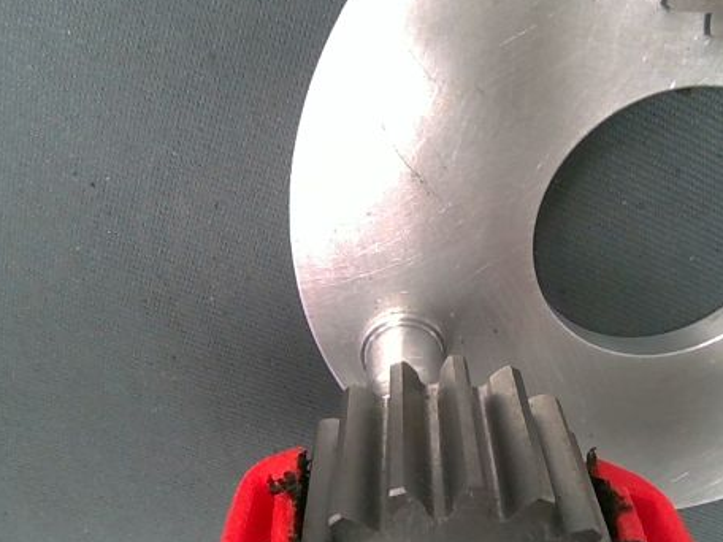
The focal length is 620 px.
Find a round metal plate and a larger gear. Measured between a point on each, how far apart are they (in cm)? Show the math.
Round metal plate: pixel (479, 56), depth ≈ 9.9 cm
Larger gear: pixel (455, 533), depth ≈ 7.4 cm
Difference in the image plane ≈ 6.9 cm
Depth difference = 9.9 - 7.4 = 2.5 cm
Straight-line distance = √(difference in the image plane² + depth difference²) = √(6.9² + 2.5²) = 7.3 cm
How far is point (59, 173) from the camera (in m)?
0.11
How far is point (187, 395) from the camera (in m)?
0.14
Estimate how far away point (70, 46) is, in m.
0.10
